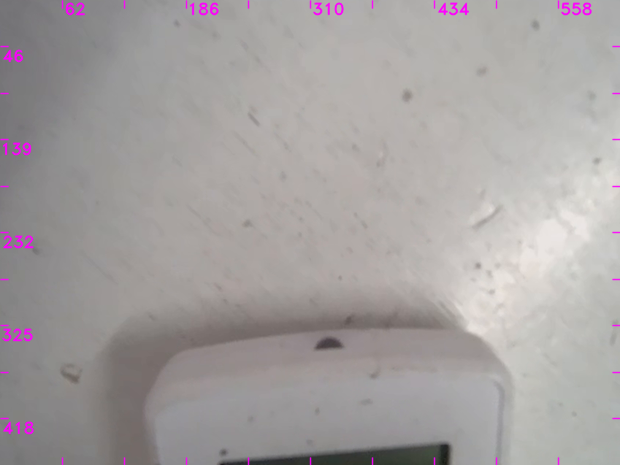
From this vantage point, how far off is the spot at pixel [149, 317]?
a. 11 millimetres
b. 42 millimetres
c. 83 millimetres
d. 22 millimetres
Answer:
c
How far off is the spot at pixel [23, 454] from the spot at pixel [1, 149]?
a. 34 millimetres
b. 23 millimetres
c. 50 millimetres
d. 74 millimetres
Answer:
c
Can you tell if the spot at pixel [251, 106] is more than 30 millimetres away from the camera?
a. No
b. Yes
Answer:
b
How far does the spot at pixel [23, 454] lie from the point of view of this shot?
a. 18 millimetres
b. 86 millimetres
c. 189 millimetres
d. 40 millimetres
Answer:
b
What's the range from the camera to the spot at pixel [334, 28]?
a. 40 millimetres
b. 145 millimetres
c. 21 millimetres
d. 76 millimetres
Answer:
d
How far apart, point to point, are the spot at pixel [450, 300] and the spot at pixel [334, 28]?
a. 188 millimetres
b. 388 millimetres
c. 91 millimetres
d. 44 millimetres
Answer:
d
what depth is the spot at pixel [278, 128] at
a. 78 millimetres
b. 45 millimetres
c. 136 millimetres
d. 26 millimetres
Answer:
a
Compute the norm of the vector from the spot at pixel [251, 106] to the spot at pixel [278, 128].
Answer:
5 millimetres
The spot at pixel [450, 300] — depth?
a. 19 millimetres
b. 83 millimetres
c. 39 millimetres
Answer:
b
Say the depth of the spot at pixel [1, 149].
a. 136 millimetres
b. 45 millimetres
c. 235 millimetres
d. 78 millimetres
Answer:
d
